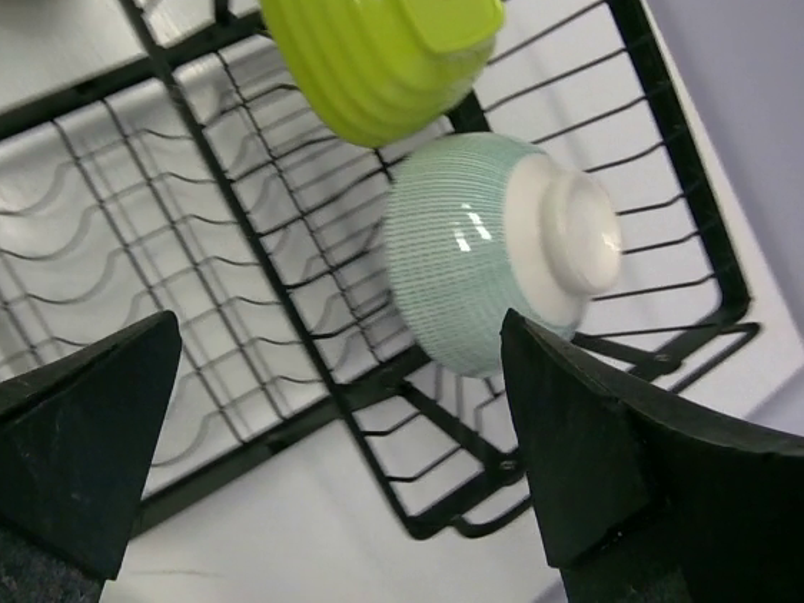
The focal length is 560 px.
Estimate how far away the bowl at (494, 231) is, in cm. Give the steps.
True size ≈ 9.3 cm
Edges: (392, 290), (603, 190)
Size in the image = √((603 − 392)² + (290 − 190)²) = 233 px
Distance = focal length × true size ÷ size in the image = 560 × 9.3 ÷ 233 = 22.4 cm
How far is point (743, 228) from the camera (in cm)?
58.3
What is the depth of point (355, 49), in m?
0.203
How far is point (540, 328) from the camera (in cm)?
12.9
